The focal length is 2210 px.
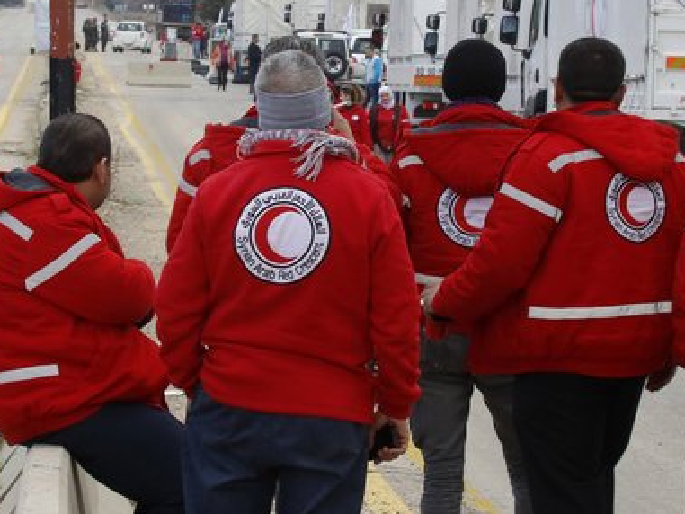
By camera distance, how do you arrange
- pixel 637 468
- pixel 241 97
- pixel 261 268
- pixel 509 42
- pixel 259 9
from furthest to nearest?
1. pixel 259 9
2. pixel 241 97
3. pixel 509 42
4. pixel 637 468
5. pixel 261 268

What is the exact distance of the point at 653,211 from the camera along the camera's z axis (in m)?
6.75

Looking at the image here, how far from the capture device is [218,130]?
813 centimetres

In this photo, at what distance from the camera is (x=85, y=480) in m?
7.90

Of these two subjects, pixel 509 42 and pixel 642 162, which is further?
pixel 509 42

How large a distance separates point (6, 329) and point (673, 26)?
20131 millimetres

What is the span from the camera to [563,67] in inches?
273

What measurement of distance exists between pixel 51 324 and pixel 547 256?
4.96 feet

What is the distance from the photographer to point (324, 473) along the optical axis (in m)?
5.91

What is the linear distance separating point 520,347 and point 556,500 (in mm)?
489

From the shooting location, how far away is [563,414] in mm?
6735

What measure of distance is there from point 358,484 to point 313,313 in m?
0.53

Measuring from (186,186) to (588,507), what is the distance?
200 centimetres

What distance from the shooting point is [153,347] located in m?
6.97

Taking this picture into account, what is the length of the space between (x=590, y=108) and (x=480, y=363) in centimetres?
87

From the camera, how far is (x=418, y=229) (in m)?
7.23

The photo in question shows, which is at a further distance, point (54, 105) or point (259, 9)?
point (259, 9)

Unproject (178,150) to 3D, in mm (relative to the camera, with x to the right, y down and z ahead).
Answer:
(-2807, -1839, 38163)

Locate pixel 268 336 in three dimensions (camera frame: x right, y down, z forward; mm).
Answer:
(-193, 210, 5839)

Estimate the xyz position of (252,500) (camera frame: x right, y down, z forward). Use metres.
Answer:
(-0.24, 0.66, 6.02)

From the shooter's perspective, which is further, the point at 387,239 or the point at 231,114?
the point at 231,114

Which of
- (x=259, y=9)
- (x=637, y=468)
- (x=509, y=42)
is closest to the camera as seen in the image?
(x=637, y=468)

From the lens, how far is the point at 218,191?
5943 millimetres
